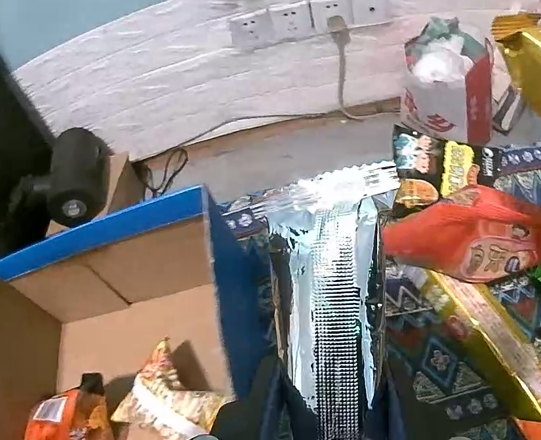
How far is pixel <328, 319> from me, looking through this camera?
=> ~10.3 centimeters
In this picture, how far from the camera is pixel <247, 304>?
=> ~27.3 centimeters
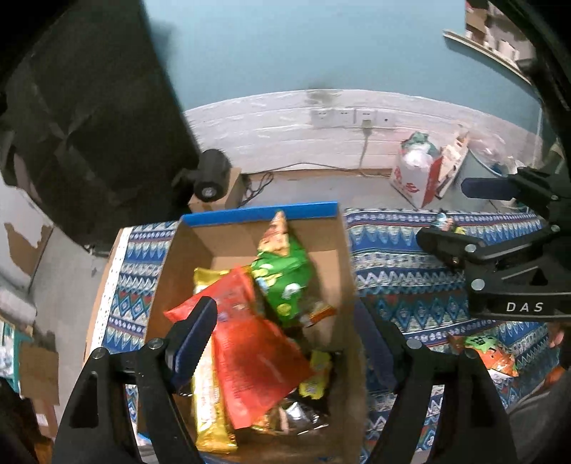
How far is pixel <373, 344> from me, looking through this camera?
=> ~7.9 centimeters
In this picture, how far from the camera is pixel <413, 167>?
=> ~63.9 centimeters
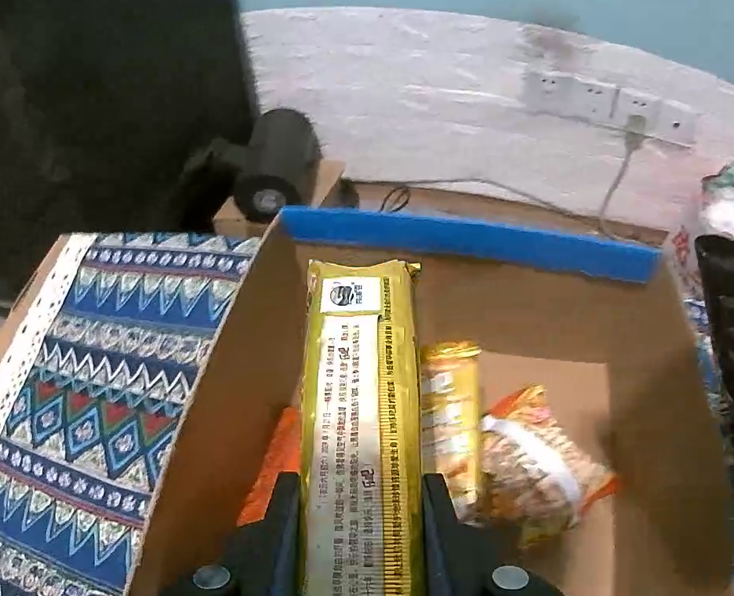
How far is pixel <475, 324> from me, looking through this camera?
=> ~30.9 centimeters
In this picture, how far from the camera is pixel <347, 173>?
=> ~99.4 centimeters
